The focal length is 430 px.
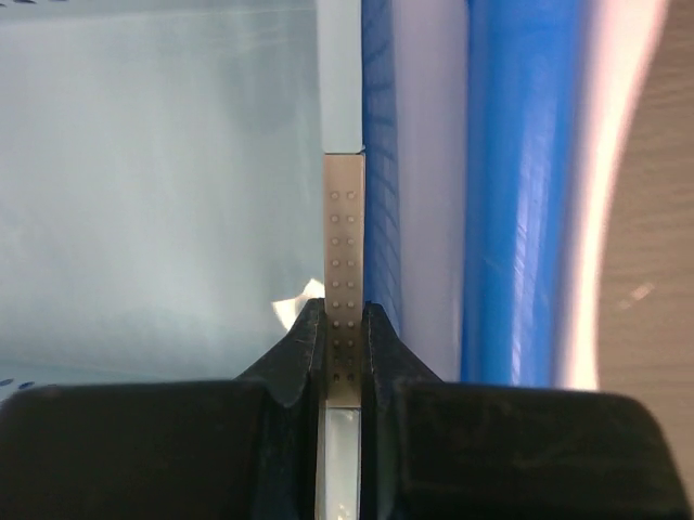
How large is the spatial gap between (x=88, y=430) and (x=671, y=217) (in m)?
0.298

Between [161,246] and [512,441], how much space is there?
0.265m

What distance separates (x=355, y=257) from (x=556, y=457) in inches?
3.47

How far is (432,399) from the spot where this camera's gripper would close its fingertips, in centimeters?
10.9

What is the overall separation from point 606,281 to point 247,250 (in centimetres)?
22.2

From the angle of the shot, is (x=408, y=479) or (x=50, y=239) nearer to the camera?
(x=408, y=479)

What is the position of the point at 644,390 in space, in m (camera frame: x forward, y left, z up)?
(0.283, -0.200, -0.087)

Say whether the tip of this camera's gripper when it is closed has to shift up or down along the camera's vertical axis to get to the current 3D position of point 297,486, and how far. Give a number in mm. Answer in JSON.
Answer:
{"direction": "down", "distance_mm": 21}

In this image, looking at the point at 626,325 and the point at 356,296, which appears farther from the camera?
the point at 626,325

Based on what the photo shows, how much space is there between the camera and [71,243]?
0.265 m

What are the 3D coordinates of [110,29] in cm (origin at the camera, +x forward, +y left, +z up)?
(23.5, 13.3, 13.0)

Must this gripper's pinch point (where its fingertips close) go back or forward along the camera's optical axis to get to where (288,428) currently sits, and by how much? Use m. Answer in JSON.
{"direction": "back", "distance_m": 0.095}

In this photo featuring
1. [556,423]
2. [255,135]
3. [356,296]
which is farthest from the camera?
[255,135]

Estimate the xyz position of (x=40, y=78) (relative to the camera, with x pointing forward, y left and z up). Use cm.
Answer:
(24.4, 17.8, 10.7)

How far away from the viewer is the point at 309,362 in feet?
0.300

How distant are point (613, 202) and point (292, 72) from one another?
196mm

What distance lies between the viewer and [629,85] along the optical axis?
0.223 metres

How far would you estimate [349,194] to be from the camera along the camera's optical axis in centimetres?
11.1

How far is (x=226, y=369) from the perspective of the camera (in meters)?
0.284

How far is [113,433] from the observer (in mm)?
32

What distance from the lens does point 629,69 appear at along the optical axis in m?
0.220

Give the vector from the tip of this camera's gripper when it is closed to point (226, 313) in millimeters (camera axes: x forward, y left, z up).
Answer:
(120, 75, -16)

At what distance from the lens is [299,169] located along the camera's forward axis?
9.48 inches

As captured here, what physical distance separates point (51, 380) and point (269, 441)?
1.049 ft

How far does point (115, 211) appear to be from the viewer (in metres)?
0.261

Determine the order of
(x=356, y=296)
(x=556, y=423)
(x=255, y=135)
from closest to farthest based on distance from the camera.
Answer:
(x=556, y=423) < (x=356, y=296) < (x=255, y=135)
